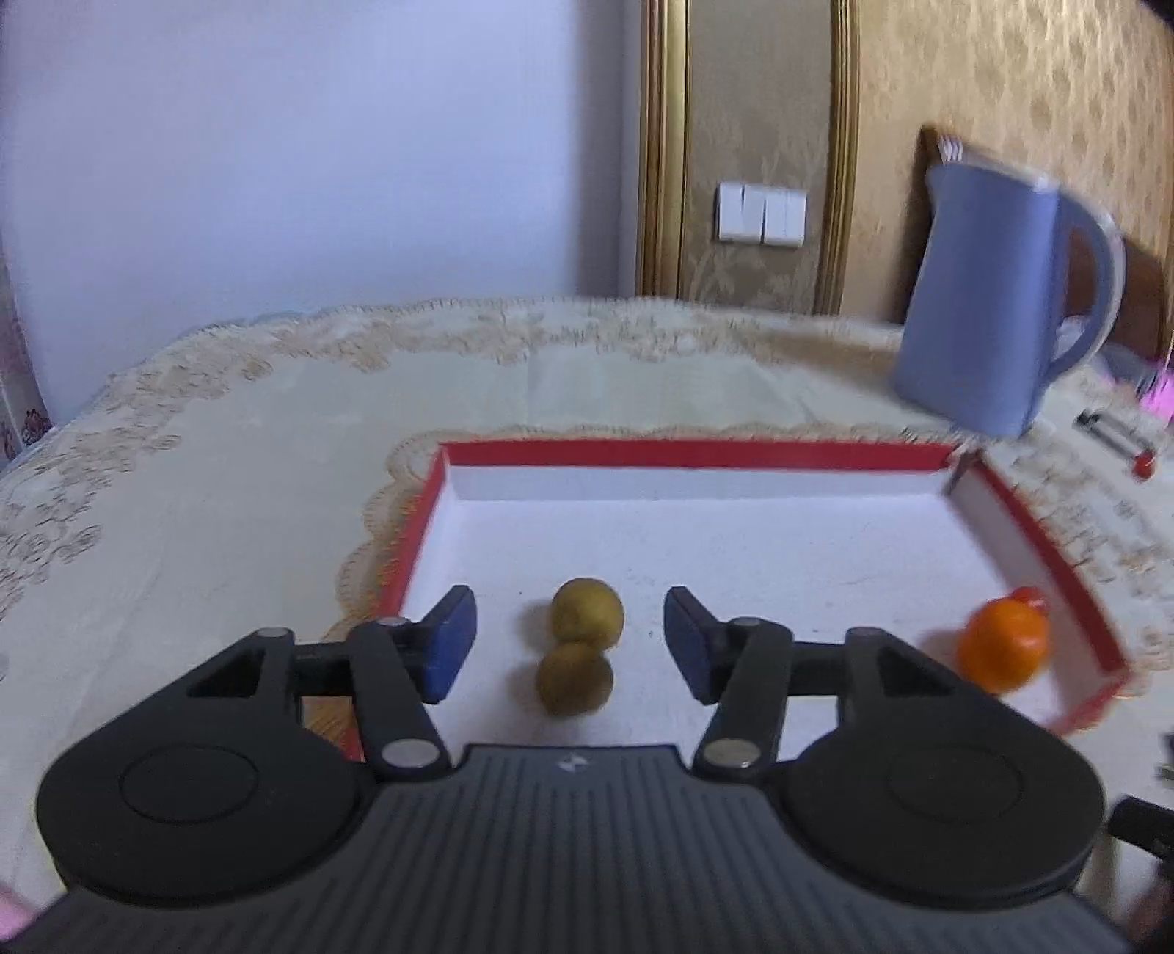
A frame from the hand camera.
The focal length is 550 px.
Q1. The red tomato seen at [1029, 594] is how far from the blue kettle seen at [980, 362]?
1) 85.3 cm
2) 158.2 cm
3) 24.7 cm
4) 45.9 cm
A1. 3

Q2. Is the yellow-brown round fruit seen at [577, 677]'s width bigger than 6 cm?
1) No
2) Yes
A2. 1

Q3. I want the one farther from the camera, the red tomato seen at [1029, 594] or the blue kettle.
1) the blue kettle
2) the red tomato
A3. 1

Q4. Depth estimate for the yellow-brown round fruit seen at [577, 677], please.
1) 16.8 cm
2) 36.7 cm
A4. 1

